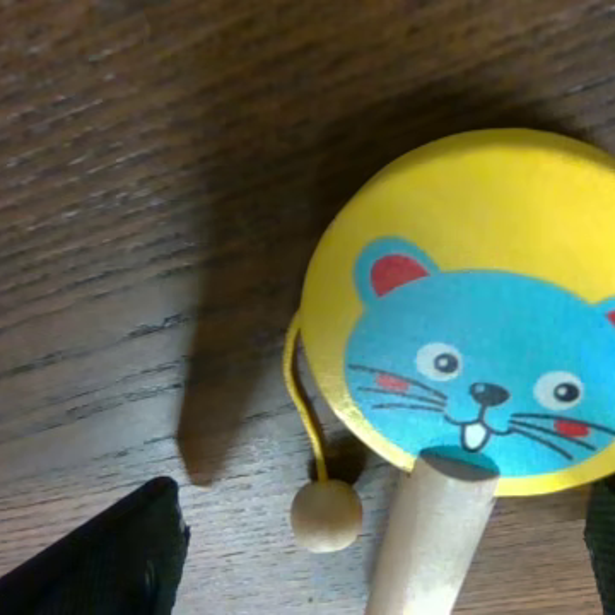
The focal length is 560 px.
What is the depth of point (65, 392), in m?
0.093
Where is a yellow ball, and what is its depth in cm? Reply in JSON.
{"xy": [327, 509], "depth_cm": 9.3}
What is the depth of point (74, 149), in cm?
7.2
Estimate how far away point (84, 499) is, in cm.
10.7
